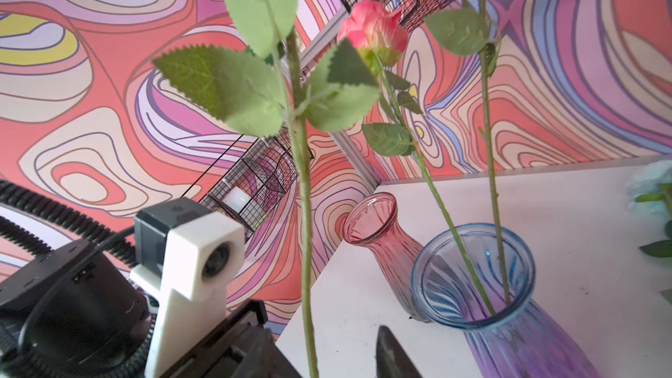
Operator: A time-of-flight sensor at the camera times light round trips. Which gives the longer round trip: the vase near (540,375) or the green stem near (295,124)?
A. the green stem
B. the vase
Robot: B. the vase
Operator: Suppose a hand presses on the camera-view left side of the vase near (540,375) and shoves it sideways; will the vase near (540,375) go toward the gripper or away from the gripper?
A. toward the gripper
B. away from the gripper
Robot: B. away from the gripper
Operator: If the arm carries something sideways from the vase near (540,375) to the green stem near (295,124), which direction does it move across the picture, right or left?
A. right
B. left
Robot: B. left
